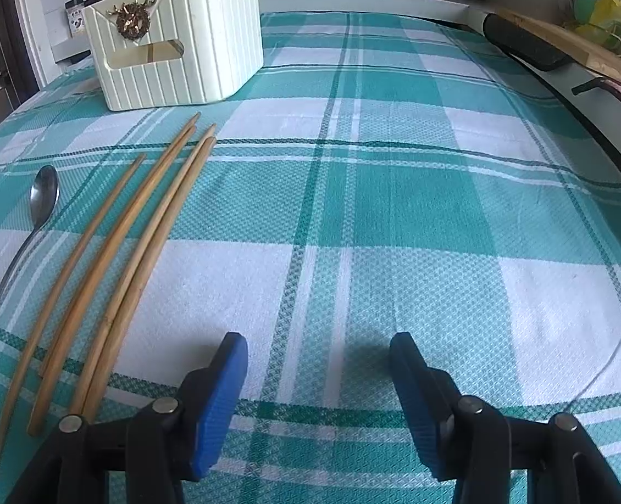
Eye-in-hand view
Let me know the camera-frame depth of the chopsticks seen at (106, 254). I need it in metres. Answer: Around 0.156 metres.
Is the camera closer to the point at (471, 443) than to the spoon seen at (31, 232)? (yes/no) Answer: Yes.
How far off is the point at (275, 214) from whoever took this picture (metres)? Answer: Around 0.175 metres.
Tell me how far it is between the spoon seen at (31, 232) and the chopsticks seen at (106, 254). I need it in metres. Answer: Around 0.093 metres.
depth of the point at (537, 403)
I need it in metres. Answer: Around 0.100 metres.
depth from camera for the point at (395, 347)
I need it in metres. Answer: Around 0.110 metres.
